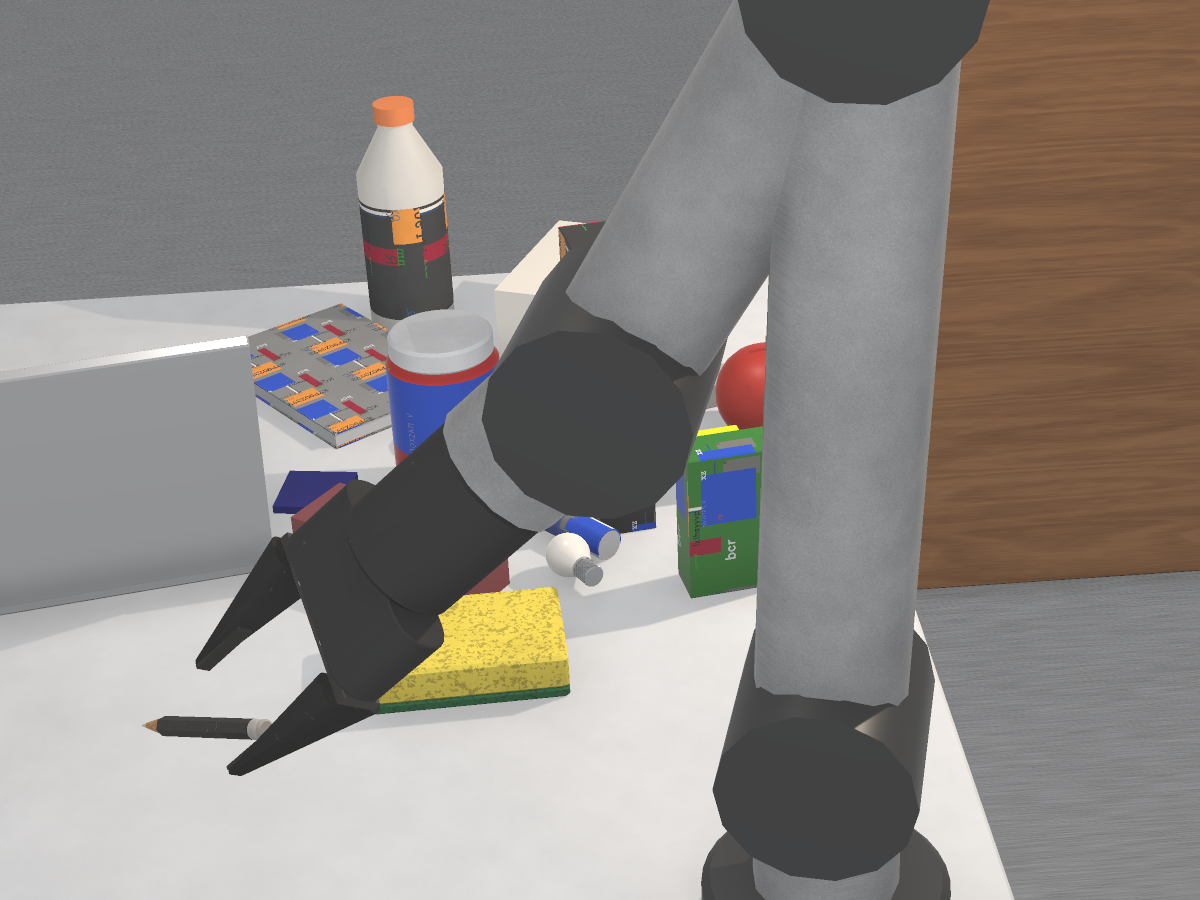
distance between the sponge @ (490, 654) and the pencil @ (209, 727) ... 0.2 m
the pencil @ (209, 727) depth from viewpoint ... 1.0 m
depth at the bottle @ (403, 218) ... 1.5 m
